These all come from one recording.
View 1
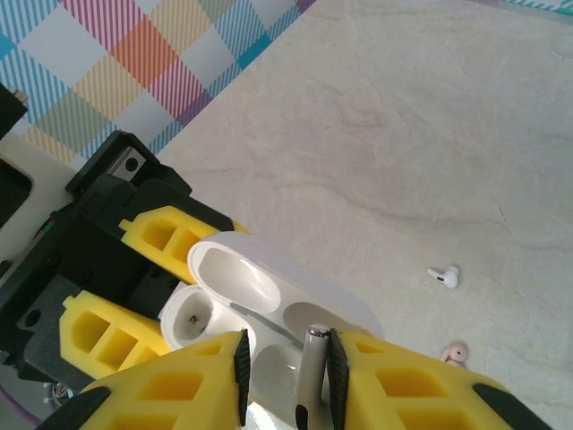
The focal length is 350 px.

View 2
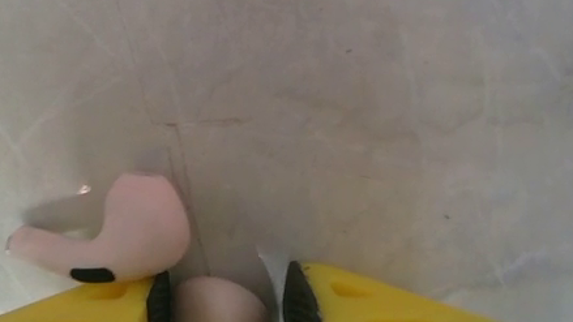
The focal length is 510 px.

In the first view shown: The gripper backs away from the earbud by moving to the left.
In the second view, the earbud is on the left.
